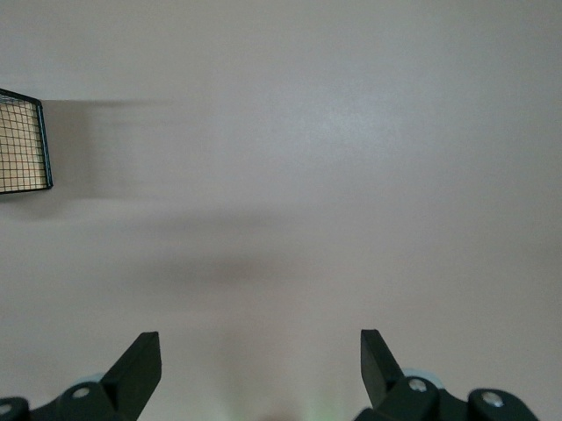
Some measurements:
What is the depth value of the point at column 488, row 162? 23.6 inches
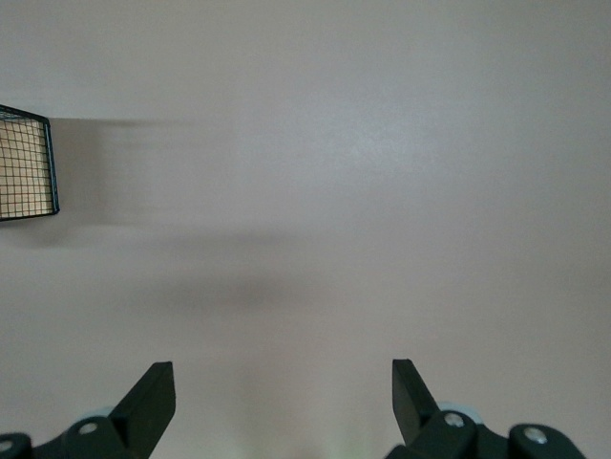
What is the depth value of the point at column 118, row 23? 22.7 inches
